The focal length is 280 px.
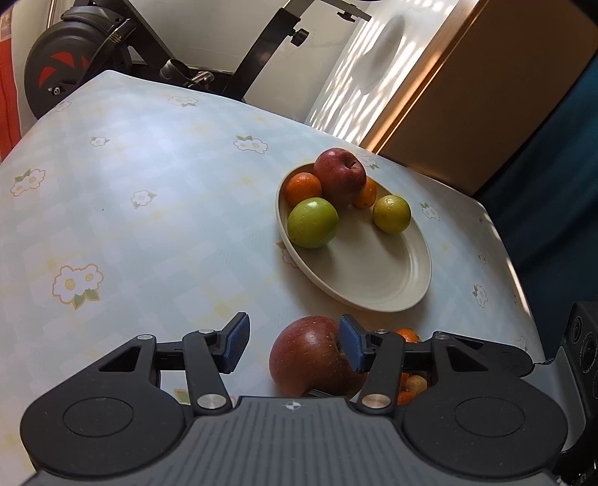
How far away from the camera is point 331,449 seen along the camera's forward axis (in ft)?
0.149

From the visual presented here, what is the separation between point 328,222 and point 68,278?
0.749ft

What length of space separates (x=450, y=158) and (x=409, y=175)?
0.140m

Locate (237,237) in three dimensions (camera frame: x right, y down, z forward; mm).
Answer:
(-52, -14, 253)

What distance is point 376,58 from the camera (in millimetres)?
565

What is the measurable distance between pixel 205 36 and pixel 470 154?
0.920 meters

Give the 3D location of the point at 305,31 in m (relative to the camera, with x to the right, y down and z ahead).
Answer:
(0.030, -0.562, 0.545)

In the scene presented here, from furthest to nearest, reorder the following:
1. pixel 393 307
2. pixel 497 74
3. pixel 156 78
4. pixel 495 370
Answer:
pixel 156 78
pixel 497 74
pixel 393 307
pixel 495 370

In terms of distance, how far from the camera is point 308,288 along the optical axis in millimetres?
253

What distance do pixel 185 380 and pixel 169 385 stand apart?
0.013 meters

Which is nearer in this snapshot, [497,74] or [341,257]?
[341,257]

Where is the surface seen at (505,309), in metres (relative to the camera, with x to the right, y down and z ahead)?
(0.368, 0.099, 0.377)

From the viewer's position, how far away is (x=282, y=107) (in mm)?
1007

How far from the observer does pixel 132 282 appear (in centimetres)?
19.0

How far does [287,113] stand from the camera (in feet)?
3.390

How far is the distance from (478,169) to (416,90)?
0.267 metres

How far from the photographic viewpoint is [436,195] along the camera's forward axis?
1.573 feet

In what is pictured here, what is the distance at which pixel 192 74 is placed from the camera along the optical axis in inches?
21.45

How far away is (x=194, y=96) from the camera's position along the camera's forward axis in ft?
1.192

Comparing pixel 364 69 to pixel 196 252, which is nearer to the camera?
pixel 196 252

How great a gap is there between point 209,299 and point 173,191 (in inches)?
4.56

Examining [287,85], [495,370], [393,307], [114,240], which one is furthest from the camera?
[287,85]

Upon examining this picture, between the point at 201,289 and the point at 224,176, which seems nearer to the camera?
the point at 201,289
